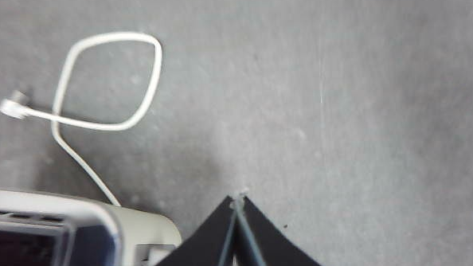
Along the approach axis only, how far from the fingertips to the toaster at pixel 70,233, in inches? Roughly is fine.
6
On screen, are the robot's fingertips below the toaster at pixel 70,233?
no
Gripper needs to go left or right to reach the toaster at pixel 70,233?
left
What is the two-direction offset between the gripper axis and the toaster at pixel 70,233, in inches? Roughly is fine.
6 to the left, then 5 down
